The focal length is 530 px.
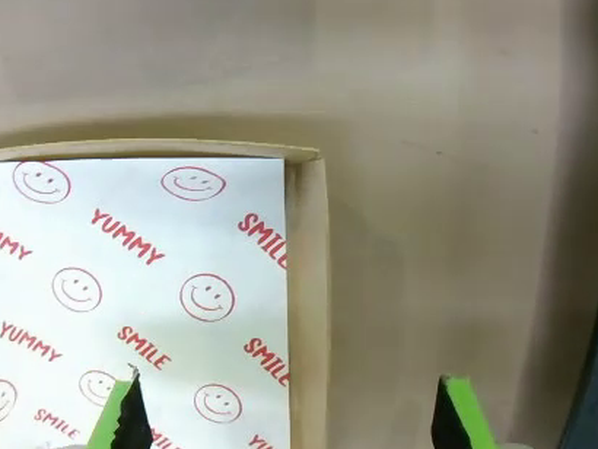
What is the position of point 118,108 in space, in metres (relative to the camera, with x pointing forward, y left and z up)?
(0.153, 0.055, 0.036)

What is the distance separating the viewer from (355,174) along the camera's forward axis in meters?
0.155

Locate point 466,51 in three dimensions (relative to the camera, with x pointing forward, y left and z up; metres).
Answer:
(0.140, -0.048, 0.049)

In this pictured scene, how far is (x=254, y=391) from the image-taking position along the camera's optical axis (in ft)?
0.599

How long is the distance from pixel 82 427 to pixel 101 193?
10.8 centimetres

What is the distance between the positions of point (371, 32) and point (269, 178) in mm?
50

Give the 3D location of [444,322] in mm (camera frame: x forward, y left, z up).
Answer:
(168, -48, -32)

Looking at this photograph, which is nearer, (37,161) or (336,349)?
(37,161)

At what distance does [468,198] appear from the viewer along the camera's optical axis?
0.155 m

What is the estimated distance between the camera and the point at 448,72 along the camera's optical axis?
0.143m

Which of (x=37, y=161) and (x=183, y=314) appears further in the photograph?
(x=183, y=314)

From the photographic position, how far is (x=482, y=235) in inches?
6.22

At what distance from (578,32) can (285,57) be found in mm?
88

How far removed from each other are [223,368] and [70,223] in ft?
0.239

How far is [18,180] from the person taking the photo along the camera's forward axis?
0.140 m

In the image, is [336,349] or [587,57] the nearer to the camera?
[587,57]

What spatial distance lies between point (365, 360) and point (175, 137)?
0.316ft

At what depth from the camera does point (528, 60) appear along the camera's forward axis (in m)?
0.139

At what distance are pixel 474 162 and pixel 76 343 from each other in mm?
148

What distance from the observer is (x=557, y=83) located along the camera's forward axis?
141 mm

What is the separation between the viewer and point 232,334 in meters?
0.176
